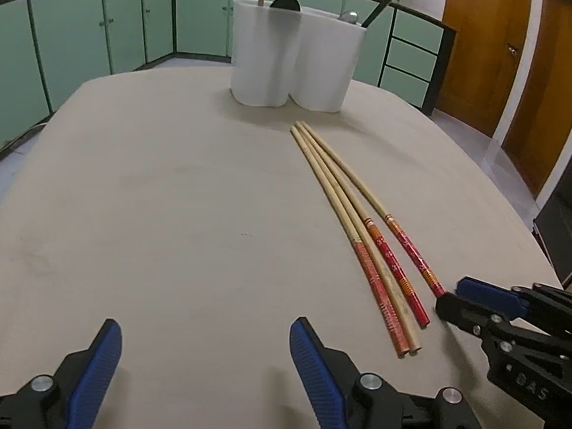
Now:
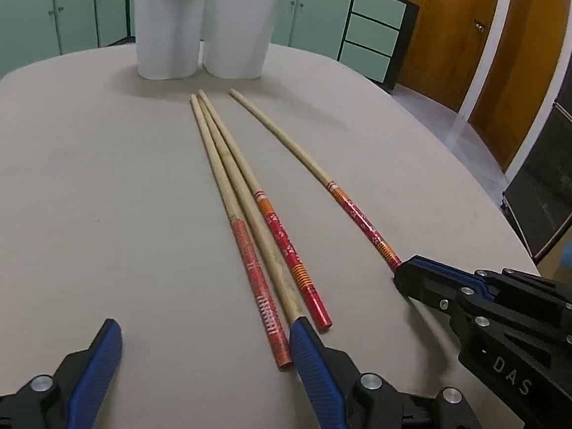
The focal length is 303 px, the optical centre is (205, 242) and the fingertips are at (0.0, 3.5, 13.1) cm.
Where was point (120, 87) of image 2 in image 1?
[220, 110]
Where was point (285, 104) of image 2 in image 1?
[366, 139]
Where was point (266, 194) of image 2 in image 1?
[373, 221]
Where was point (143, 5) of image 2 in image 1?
[249, 37]
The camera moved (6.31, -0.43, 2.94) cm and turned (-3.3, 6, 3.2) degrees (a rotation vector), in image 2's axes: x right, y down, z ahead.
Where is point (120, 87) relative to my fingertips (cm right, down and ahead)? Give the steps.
Same point in image 1: (220, 110)
Lens distortion: too large to triangulate
Estimated depth ≈ 26.7 cm
Right of the camera ≈ -8.6 cm
Down from the camera ≈ -15.5 cm
From the fingertips = (right, down, depth) - fingertips = (-8.6, -15.5, 26.7) - (0.0, 3.5, 13.1) = (-8.6, -19.0, 13.6) cm
Is that point where the fingertips would close? no
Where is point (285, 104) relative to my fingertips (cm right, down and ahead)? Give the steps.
Same point in image 1: (366, 139)
Lens distortion: too large to triangulate
Estimated depth ≈ 26.3 cm
Right of the camera ≈ 7.8 cm
Down from the camera ≈ -13.3 cm
From the fingertips = (right, down, depth) - fingertips = (7.8, -13.3, 26.3) - (0.0, 3.5, 13.1) = (7.8, -16.8, 13.2) cm
Is that point where the fingertips would close? no
